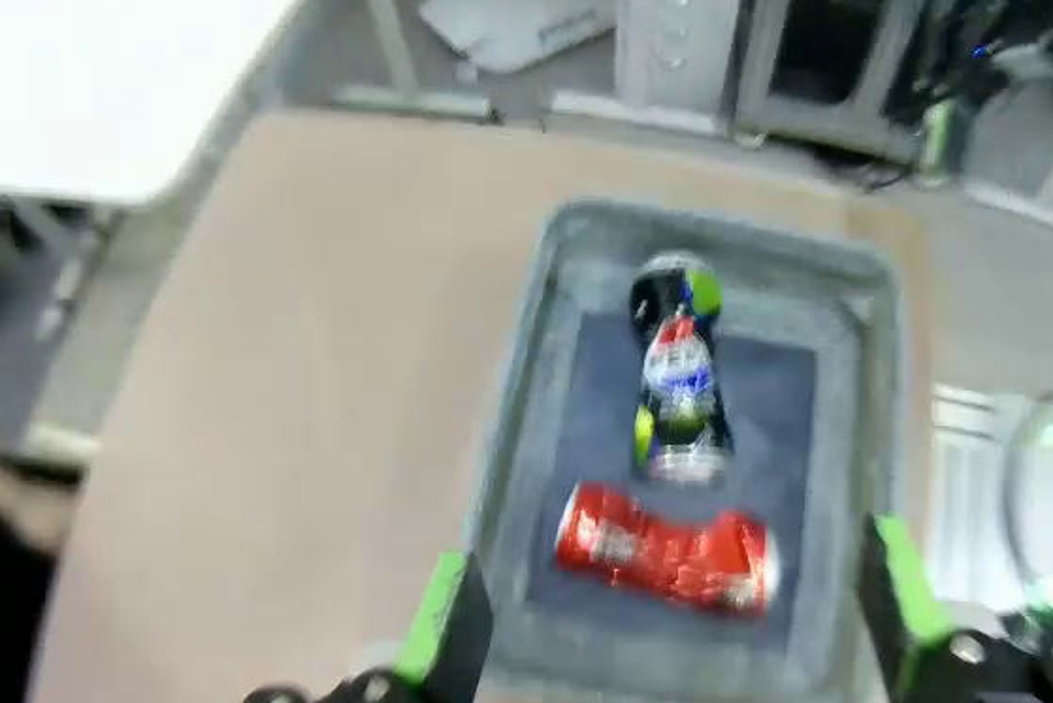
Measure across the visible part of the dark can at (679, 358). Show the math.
Actual size: about 14.2 cm
Edge pixels: (676, 253), (684, 482)
Size in the image = sqrt((684 - 676)^2 + (482 - 253)^2) = 229 px
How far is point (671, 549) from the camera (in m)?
0.36
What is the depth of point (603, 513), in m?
0.36
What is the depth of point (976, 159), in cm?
152.6
